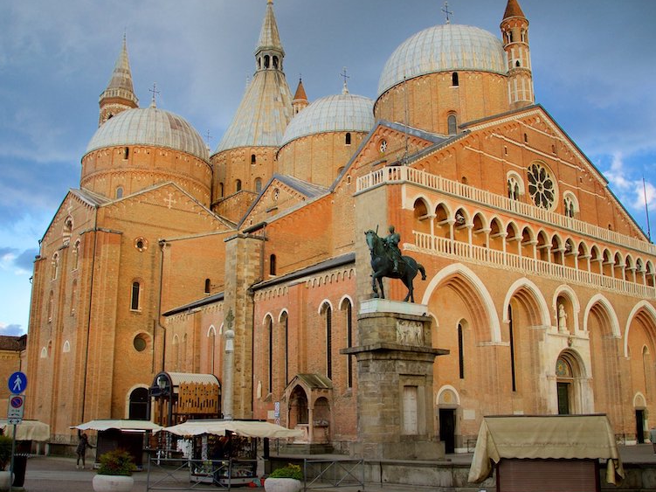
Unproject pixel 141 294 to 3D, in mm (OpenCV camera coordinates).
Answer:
(-10311, 2655, 40163)

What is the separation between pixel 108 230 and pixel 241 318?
37.9 feet

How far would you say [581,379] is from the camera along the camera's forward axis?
1248 inches

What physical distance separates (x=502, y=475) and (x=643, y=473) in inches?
134

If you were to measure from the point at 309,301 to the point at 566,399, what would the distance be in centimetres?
1235

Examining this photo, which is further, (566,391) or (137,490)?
(566,391)

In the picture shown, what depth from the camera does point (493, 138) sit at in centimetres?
3230

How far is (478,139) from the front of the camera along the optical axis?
31511 millimetres

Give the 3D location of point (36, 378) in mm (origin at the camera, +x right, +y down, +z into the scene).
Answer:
(-17117, 7797, 42708)

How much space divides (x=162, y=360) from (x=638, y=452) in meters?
24.4

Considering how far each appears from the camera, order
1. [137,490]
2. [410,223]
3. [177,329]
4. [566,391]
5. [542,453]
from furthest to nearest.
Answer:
[177,329], [566,391], [410,223], [137,490], [542,453]

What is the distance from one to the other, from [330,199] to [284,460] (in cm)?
1817

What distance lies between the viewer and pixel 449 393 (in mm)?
26774

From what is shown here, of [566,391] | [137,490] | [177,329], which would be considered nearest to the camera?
[137,490]

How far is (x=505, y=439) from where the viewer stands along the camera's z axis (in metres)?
12.6

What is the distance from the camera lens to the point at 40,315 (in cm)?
4418

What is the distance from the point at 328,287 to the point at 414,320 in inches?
349

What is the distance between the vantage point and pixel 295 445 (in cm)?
2667

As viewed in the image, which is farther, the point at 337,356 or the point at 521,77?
the point at 521,77

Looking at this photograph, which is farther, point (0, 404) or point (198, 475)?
point (0, 404)

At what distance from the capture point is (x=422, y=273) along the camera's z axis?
72.5 ft

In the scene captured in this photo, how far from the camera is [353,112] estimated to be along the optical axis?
43.4 meters

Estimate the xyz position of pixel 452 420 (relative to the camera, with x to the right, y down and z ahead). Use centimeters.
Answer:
(462, 650, 2673)
